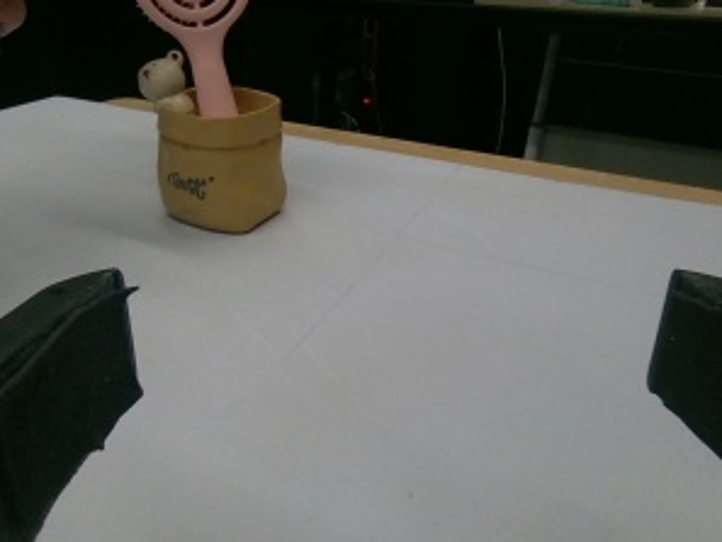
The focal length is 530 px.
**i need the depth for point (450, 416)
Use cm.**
21.0cm.

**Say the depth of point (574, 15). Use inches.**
40.4in.

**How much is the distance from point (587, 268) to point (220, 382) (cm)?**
21.5cm.

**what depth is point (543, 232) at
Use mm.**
349mm.

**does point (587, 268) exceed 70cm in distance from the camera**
No.

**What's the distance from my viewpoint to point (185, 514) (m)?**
0.171m.

